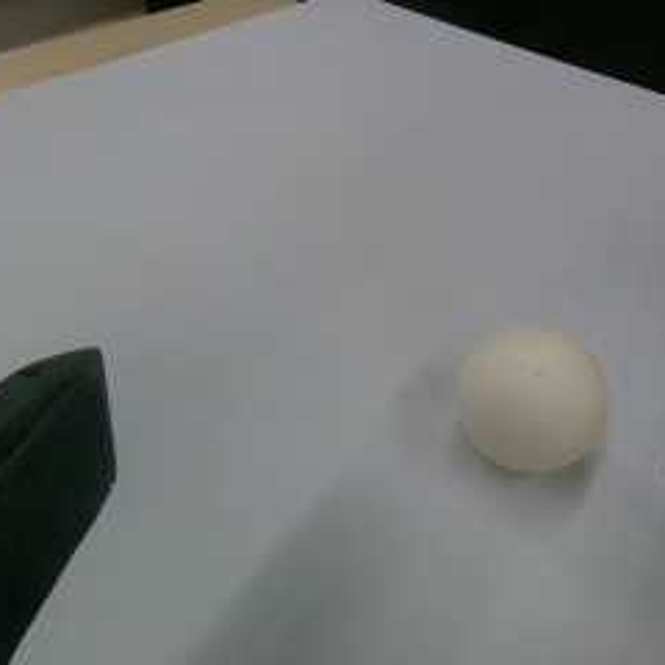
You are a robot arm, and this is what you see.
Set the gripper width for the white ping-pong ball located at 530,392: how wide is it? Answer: 3.8 centimetres
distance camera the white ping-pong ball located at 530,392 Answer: 14.9 centimetres
